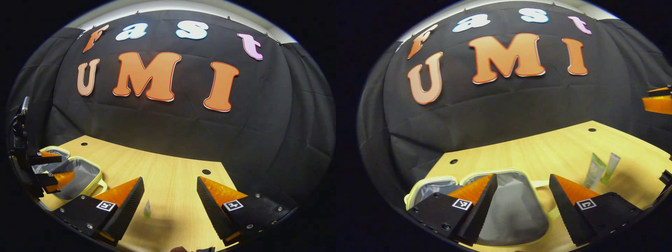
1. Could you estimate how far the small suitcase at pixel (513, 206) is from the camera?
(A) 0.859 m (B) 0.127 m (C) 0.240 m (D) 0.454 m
C
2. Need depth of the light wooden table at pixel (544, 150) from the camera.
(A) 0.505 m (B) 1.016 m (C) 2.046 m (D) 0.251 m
A
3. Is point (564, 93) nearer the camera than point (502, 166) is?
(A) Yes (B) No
B
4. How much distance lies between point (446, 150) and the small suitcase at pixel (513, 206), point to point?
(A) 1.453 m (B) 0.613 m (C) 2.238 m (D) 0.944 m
B
